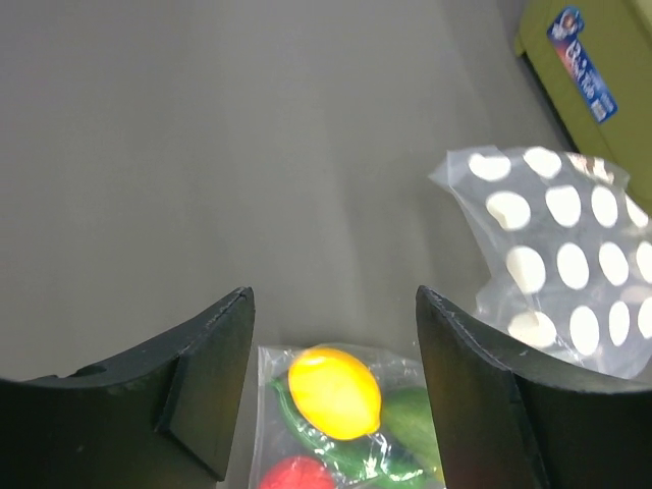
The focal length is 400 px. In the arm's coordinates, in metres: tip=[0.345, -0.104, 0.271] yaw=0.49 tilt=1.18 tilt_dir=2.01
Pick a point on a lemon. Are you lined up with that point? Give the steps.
Lemon: pixel (333, 387)
Going straight down, the gripper lands at: (307, 343)
Gap right in the image ≈ 0.020 m
Gap up in the image ≈ -0.039 m
Image right, in the arm's axes = (cos(yaw), sin(yaw)) = (cos(0.49), sin(0.49)) = (0.882, 0.471)
Image up, in the arm's axes = (-sin(yaw), cos(yaw)) = (-0.471, 0.882)
Move = gap right × image right + gap up × image up = 0.020 × (0.882, 0.471) + (-0.039) × (-0.471, 0.882) = (0.036, -0.025) m
New position = tip + move = (0.345, -0.104) + (0.036, -0.025) = (0.381, -0.129) m
Length of the move = √(0.036² + (-0.025)²) = 0.044 m
Lined up (within 0.02 m)? 0.044 ≥ 0.02, so no
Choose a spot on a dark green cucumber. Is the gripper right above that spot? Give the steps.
Dark green cucumber: pixel (363, 460)
Going straight down, the gripper lands at: (307, 343)
Gap right in the image ≈ 0.048 m
Gap up in the image ≈ -0.099 m
Image right, in the arm's axes = (cos(yaw), sin(yaw)) = (cos(0.49), sin(0.49)) = (0.882, 0.471)
Image up, in the arm's axes = (-sin(yaw), cos(yaw)) = (-0.471, 0.882)
Move = gap right × image right + gap up × image up = 0.048 × (0.882, 0.471) + (-0.099) × (-0.471, 0.882) = (0.089, -0.065) m
New position = tip + move = (0.345, -0.104) + (0.089, -0.065) = (0.434, -0.169) m
Length of the move = √(0.089² + (-0.065)²) = 0.110 m
Lined up (within 0.02 m)? 0.110 ≥ 0.02, so no
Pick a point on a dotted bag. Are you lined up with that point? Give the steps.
Dotted bag: pixel (560, 231)
Going straight down, the gripper lands at: (307, 343)
Gap right in the image ≈ 0.155 m
Gap up in the image ≈ 0.058 m
Image right, in the arm's axes = (cos(yaw), sin(yaw)) = (cos(0.49), sin(0.49)) = (0.882, 0.471)
Image up, in the arm's axes = (-sin(yaw), cos(yaw)) = (-0.471, 0.882)
Move = gap right × image right + gap up × image up = 0.155 × (0.882, 0.471) + 0.058 × (-0.471, 0.882) = (0.109, 0.124) m
New position = tip + move = (0.345, -0.104) + (0.109, 0.124) = (0.454, 0.020) m
Length of the move = √(0.109² + 0.124²) = 0.165 m
Lined up (within 0.02 m)? 0.165 ≥ 0.02, so no
